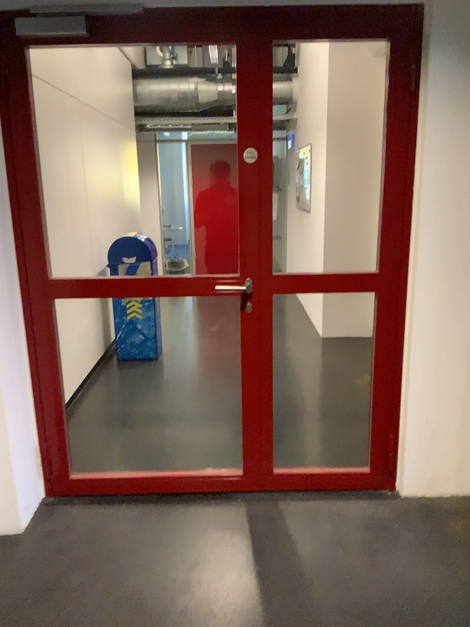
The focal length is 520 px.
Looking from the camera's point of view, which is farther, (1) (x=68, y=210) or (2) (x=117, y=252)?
(2) (x=117, y=252)

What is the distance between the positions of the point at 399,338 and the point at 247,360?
708 mm

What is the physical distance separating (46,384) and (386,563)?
167 cm

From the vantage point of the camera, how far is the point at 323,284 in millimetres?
2412

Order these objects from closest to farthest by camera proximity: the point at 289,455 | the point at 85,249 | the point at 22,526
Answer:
1. the point at 22,526
2. the point at 289,455
3. the point at 85,249

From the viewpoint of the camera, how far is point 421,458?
8.25 ft

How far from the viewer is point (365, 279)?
242 centimetres

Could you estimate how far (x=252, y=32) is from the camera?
2.11 metres

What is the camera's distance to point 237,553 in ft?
7.10

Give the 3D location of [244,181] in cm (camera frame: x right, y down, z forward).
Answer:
(4, -56, 223)

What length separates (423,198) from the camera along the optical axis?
223 centimetres

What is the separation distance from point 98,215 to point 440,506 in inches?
136

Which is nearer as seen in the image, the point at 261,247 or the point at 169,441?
the point at 261,247

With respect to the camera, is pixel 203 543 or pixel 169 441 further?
pixel 169 441

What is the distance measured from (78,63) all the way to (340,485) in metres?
3.54

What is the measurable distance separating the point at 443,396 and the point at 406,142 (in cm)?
117

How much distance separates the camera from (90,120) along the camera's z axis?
14.0 ft

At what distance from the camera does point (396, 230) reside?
231 cm

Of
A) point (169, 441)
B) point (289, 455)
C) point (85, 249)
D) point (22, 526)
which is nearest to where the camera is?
point (22, 526)

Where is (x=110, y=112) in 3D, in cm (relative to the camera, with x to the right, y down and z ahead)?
(-117, -185, 487)

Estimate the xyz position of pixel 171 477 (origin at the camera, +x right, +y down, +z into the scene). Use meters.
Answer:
(-0.33, 0.84, 2.64)

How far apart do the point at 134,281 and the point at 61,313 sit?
139cm

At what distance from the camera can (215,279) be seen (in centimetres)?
242
